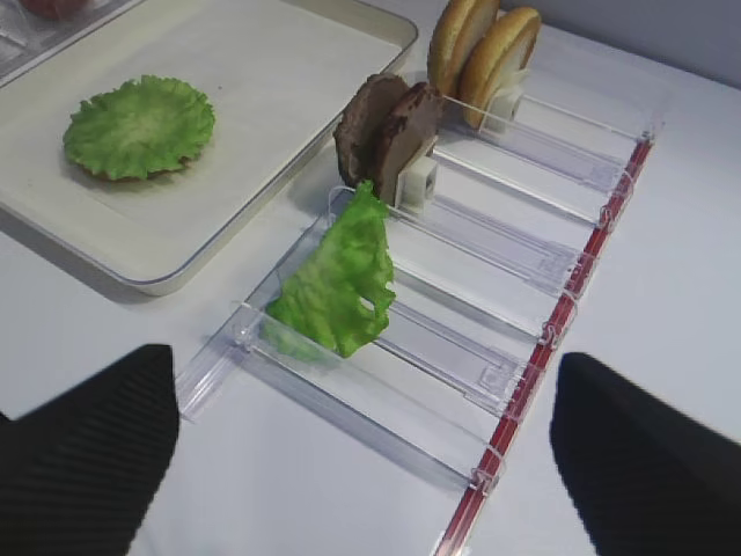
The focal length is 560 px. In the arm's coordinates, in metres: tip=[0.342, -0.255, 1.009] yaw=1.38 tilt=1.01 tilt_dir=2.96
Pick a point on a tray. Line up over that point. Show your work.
Tray: at (151, 234)
Spot straight below the gripper: (374, 550)
Gap right in the image ≈ -0.162 m
Gap up in the image ≈ 0.205 m
Image right, in the arm's axes = (cos(yaw), sin(yaw)) = (cos(1.38), sin(1.38)) = (0.190, 0.982)
Image up, in the arm's axes = (-sin(yaw), cos(yaw)) = (-0.982, 0.190)
Move = gap right · image right + gap up · image up = -0.162 · (0.190, 0.982) + 0.205 · (-0.982, 0.190) = (-0.232, -0.120) m
Target = tip + move = (0.342, -0.255) + (-0.232, -0.120) = (0.110, -0.375) m
Length of the move = √((-0.232)² + (-0.120)²) = 0.261 m
Lined up before moving (within 0.02 m)? 0.261 ≥ 0.02, so no
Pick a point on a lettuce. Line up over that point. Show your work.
Lettuce: at (336, 300)
Spot straight below the gripper: (374, 550)
Gap right in the image ≈ -0.023 m
Gap up in the image ≈ 0.122 m
Image right, in the arm's axes = (cos(yaw), sin(yaw)) = (cos(1.38), sin(1.38)) = (0.190, 0.982)
Image up, in the arm's axes = (-sin(yaw), cos(yaw)) = (-0.982, 0.190)
Move = gap right · image right + gap up · image up = -0.023 · (0.190, 0.982) + 0.122 · (-0.982, 0.190) = (-0.124, 0.001) m
Target = tip + move = (0.342, -0.255) + (-0.124, 0.001) = (0.218, -0.254) m
Length of the move = √((-0.124)² + 0.001²) = 0.124 m
Lined up before moving (within 0.02 m)? 0.124 ≥ 0.02, so no
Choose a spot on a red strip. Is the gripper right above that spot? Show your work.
Red strip: at (475, 497)
Spot straight below the gripper: (374, 550)
Gap right in the image ≈ 0.055 m
Gap up in the image ≈ 0.027 m
Image right, in the arm's axes = (cos(yaw), sin(yaw)) = (cos(1.38), sin(1.38)) = (0.190, 0.982)
Image up, in the arm's axes = (-sin(yaw), cos(yaw)) = (-0.982, 0.190)
Move = gap right · image right + gap up · image up = 0.055 · (0.190, 0.982) + 0.027 · (-0.982, 0.190) = (-0.016, 0.059) m
Target = tip + move = (0.342, -0.255) + (-0.016, 0.059) = (0.326, -0.196) m
Length of the move = √((-0.016)² + 0.059²) = 0.061 m
Lined up (within 0.02 m)? 0.061 ≥ 0.02, so no
